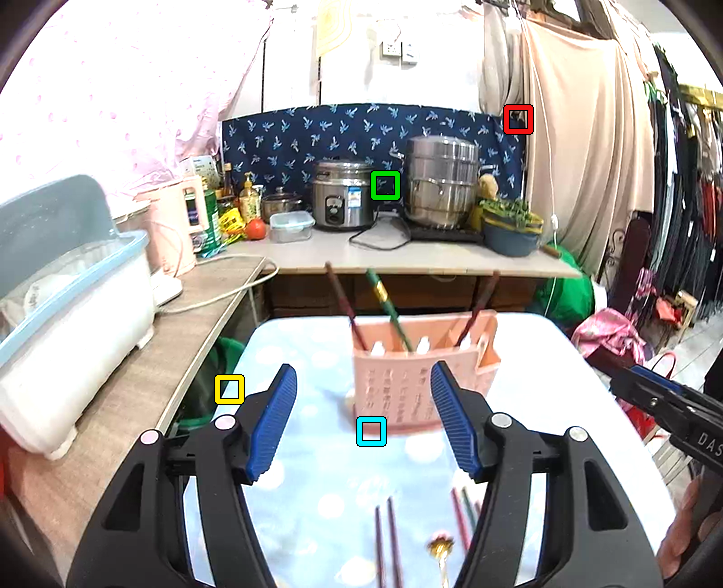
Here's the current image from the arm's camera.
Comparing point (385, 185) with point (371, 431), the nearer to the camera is point (371, 431).
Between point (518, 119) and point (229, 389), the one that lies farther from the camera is point (518, 119).
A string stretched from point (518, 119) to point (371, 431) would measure 144cm.
